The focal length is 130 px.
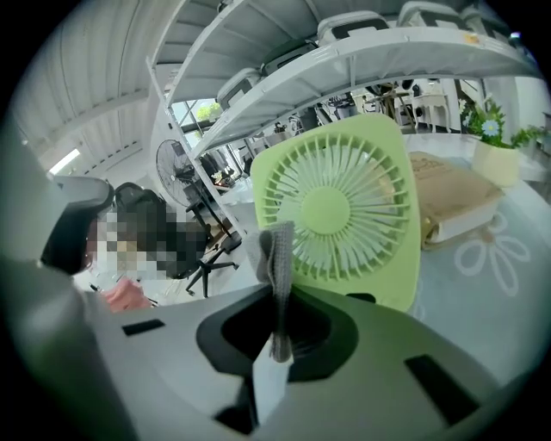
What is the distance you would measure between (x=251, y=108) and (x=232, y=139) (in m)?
0.492

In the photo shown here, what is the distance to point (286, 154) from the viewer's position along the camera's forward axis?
10.3 centimetres

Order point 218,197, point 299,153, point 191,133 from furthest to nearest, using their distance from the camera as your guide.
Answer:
1. point 191,133
2. point 218,197
3. point 299,153

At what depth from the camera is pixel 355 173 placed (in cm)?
7.8

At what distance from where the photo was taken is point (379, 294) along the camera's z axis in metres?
0.077

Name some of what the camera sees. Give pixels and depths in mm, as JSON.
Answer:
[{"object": "small light-green fan", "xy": [339, 210], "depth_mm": 86}]

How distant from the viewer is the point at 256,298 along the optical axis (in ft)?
0.250

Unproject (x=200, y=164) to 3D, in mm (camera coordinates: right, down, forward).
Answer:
(-545, -361, 752)

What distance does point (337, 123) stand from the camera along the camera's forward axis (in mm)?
79

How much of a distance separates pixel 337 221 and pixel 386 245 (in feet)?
0.129

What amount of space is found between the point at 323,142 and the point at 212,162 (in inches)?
175.84

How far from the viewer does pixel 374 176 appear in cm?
7.3

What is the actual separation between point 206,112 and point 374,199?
18.344ft

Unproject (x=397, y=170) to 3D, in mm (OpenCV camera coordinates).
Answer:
(76, -32, 65)

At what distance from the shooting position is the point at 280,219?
4.38 inches

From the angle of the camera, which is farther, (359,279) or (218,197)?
(218,197)

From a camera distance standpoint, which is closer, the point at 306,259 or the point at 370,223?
the point at 370,223

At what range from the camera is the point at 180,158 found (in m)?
2.870
